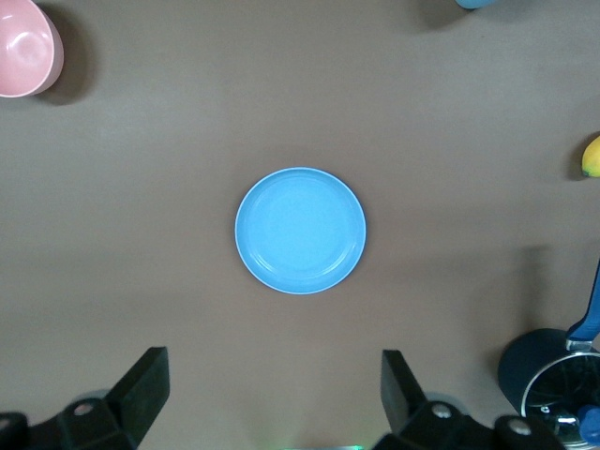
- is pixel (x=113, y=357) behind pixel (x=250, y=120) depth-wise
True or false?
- True.
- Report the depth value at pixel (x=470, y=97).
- Pixel (x=470, y=97) is at a depth of 53.0cm.
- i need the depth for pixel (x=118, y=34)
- Pixel (x=118, y=34) appears at a camera distance of 51.8cm.
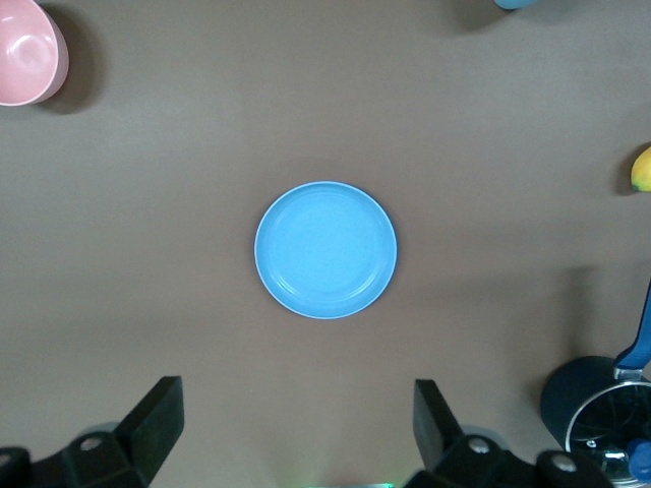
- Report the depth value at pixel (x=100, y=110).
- Pixel (x=100, y=110) is at a depth of 53.8cm.
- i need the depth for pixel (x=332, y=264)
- Pixel (x=332, y=264) appears at a camera distance of 57.4cm.
